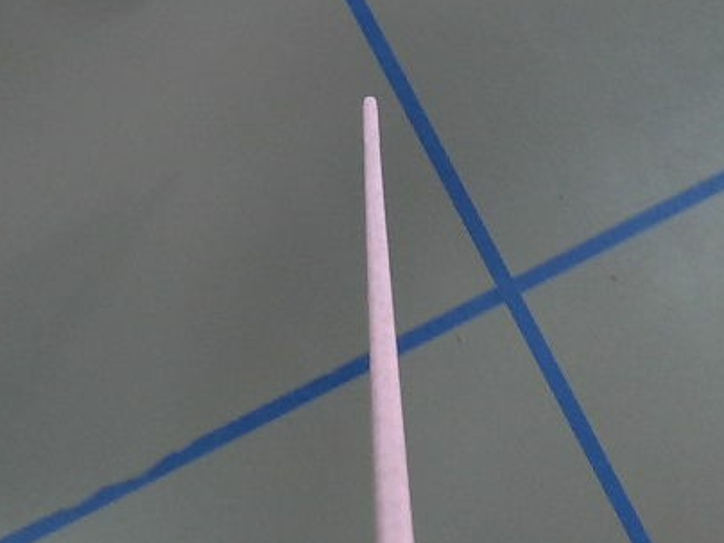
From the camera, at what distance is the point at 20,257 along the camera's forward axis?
0.468 m

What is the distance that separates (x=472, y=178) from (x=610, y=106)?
0.294 ft

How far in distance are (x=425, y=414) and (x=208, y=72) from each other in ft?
0.762

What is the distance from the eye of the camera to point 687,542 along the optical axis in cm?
47.9

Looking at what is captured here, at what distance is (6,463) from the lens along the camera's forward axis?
1.535ft

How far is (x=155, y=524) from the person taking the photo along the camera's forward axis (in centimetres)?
47.0

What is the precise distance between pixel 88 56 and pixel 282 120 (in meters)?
0.119

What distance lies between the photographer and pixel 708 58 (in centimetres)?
48.0

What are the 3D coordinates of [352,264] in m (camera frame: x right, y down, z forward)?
(-0.006, -0.004, 0.474)

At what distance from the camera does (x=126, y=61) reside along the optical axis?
18.52 inches

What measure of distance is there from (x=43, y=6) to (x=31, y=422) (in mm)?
240

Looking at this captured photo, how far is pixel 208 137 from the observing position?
47.2cm

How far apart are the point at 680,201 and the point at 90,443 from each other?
36.3 cm

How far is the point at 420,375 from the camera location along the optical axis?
47.5 centimetres

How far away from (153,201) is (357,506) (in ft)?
0.684

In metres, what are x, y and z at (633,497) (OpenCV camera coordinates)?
(0.152, 0.127, 0.478)

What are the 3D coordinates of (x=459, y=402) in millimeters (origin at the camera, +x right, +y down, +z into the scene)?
(55, 74, 476)

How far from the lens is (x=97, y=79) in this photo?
1.541 feet
